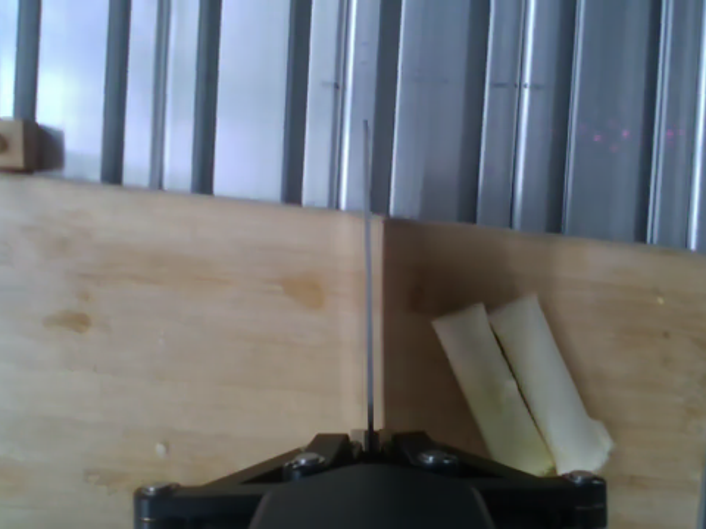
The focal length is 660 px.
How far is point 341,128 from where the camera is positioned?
0.293m

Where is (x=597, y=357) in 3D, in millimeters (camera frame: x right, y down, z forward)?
(106, 40, 284)

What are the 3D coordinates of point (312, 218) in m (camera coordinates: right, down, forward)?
(-0.018, -0.020, 0.290)

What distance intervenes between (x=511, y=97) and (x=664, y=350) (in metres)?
0.128

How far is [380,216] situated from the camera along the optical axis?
0.945 feet

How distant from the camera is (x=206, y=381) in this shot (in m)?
0.293

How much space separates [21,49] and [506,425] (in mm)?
264

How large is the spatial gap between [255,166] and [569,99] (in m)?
0.142

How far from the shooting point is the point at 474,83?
290mm

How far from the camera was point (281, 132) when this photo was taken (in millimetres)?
293

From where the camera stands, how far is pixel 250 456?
0.963ft

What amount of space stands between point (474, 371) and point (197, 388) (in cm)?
12.0

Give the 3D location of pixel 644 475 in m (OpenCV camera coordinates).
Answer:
(0.127, 0.091, 0.285)

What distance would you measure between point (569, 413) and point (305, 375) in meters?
0.113

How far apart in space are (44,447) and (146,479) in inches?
1.82

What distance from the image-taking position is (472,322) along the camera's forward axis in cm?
27.8

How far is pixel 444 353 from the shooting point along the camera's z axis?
0.944 feet

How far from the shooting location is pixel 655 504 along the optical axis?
0.936ft
